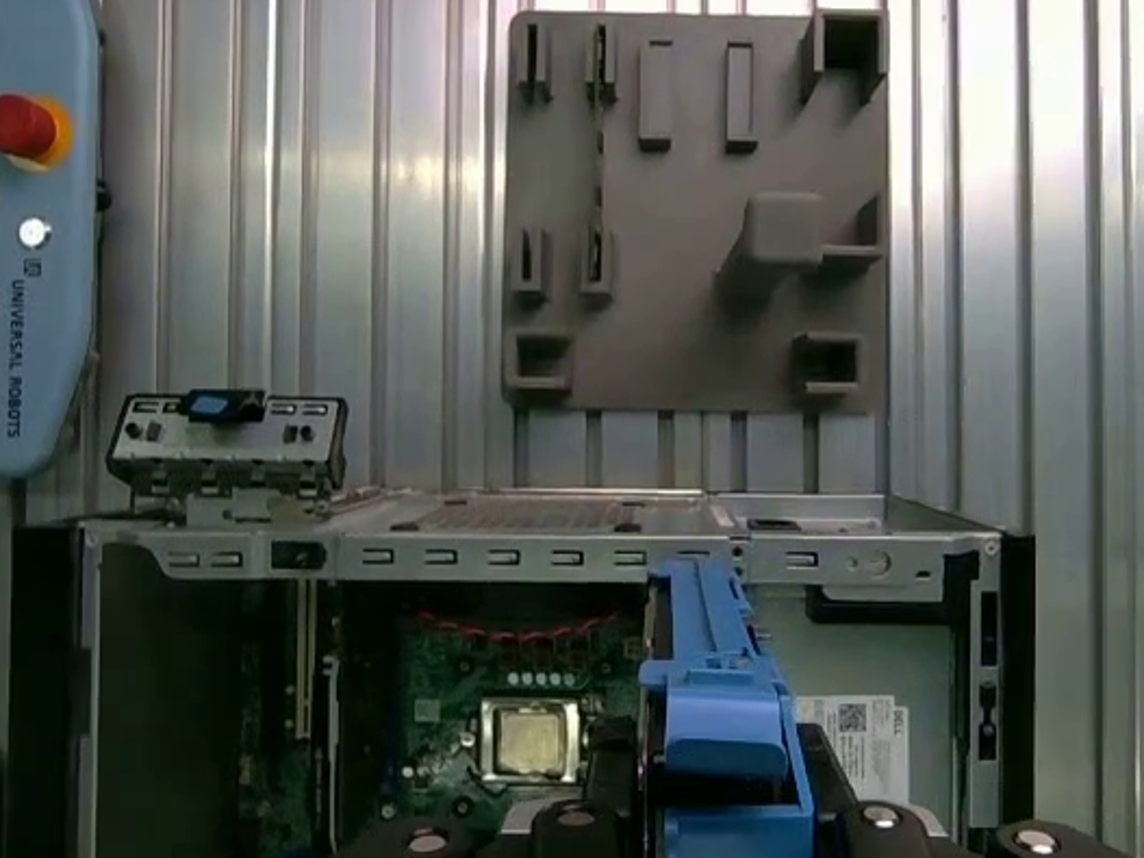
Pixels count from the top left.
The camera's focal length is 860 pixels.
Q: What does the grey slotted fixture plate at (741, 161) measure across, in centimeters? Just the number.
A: 20.0
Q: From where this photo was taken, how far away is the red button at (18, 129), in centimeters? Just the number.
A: 41.1
